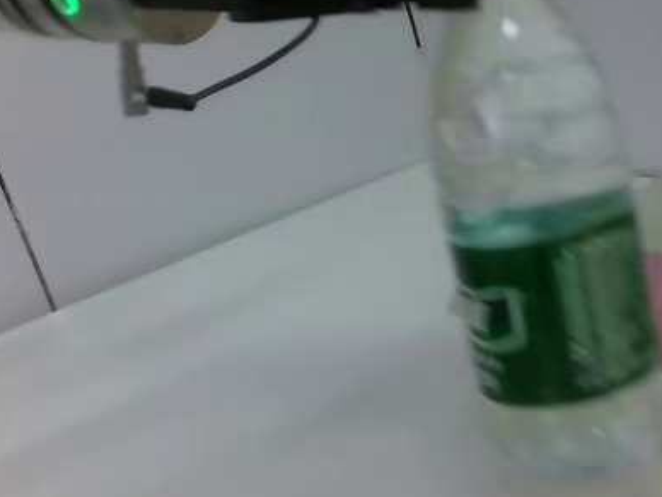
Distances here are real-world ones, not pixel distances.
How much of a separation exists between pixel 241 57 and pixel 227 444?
487 mm

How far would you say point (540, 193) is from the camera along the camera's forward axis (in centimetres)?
33.6

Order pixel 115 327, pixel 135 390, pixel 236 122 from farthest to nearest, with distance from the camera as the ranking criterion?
1. pixel 236 122
2. pixel 115 327
3. pixel 135 390

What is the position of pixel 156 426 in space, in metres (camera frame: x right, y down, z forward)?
(-0.100, 0.102, 0.611)

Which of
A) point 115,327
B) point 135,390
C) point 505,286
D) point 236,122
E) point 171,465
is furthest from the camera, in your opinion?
point 236,122

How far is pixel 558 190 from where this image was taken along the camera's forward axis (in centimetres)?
33.5

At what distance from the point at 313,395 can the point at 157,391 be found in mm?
124

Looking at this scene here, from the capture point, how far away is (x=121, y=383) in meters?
0.70

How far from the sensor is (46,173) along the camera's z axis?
90.6 cm

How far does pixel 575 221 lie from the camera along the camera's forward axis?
335mm

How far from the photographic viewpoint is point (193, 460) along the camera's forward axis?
55.3 centimetres

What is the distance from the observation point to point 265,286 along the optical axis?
0.81m

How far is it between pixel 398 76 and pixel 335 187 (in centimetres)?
12.8

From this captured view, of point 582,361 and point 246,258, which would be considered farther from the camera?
point 246,258

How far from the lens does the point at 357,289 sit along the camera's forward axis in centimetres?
73.6

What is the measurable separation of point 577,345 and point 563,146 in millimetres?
68

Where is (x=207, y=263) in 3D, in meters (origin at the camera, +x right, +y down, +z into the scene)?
(-0.108, 0.013, 0.919)

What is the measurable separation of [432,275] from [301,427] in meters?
0.20

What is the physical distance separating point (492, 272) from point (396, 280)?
0.38 m

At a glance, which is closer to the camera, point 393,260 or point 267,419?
point 267,419

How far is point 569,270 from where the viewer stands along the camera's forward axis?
13.30 inches

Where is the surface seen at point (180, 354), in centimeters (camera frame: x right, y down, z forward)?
(-10.2, 7.2, 71.5)

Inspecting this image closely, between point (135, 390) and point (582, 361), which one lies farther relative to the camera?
point (135, 390)
